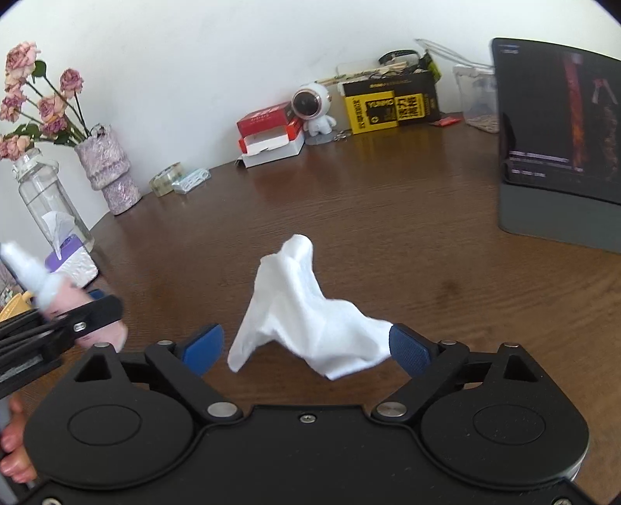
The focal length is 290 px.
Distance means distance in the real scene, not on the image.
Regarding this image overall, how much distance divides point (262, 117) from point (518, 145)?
0.448 m

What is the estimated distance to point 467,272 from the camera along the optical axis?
206mm

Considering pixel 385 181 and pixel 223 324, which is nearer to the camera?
pixel 223 324

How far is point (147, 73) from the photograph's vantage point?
1.729 feet

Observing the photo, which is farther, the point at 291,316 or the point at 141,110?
the point at 141,110

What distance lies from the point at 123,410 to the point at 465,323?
196mm

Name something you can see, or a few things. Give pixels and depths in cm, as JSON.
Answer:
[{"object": "crumpled white cloth", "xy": [306, 310], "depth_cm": 15.1}]

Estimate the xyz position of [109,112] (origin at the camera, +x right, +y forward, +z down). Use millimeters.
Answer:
(-540, 581, -392)

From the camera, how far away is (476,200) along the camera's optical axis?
0.899ft

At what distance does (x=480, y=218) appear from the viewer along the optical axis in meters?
0.250

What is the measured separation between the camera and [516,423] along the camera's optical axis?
0.041 meters

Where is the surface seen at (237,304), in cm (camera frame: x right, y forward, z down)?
(-6.3, 25.6, 4.5)

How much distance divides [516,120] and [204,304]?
40.3cm

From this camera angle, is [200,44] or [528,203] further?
[200,44]

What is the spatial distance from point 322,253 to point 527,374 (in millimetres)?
227

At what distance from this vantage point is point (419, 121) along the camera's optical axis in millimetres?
514

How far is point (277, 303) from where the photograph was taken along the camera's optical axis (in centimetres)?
16.5

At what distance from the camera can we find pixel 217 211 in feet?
1.443
